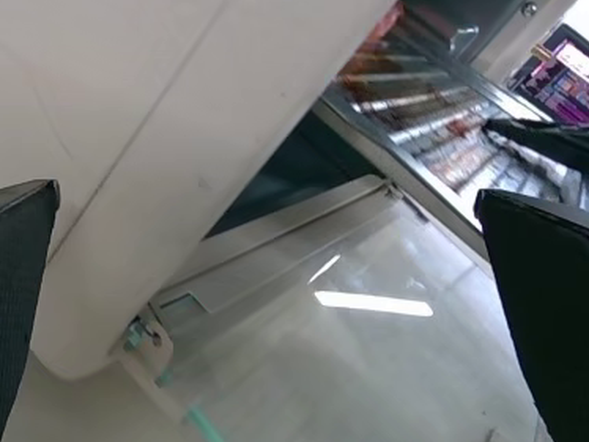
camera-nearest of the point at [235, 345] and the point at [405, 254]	the point at [235, 345]
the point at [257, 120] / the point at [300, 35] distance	1.5 cm
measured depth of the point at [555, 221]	8.8 cm
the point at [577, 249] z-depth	8.2 cm
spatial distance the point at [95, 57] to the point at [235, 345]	18.4 cm
